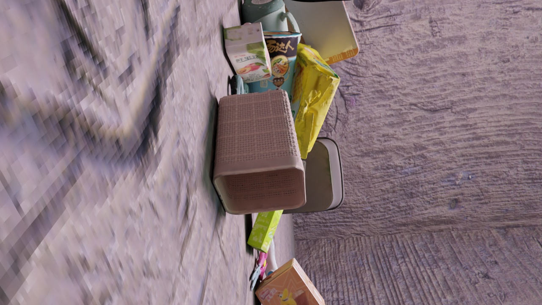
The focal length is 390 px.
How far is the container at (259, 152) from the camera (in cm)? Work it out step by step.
Edge pixels: (257, 92), (257, 213)
True size ~ 13.3 cm
Size in pixels = 213 - 92 = 121 px
Depth = focal length * true size / size in pixels = 390 * 13.3 / 121 = 42.9 cm
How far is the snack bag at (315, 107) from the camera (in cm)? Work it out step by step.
Edge pixels: (317, 51), (303, 159)
True size ~ 20.6 cm
Size in pixels = sqrt((317 - 303)**2 + (159 - 51)**2) = 109 px
Depth = focal length * true size / size in pixels = 390 * 20.6 / 109 = 73.7 cm
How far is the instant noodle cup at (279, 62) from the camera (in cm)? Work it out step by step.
Edge pixels: (275, 31), (266, 91)
True size ~ 10.6 cm
Size in pixels = sqrt((275 - 266)**2 + (91 - 31)**2) = 61 px
Depth = focal length * true size / size in pixels = 390 * 10.6 / 61 = 67.8 cm
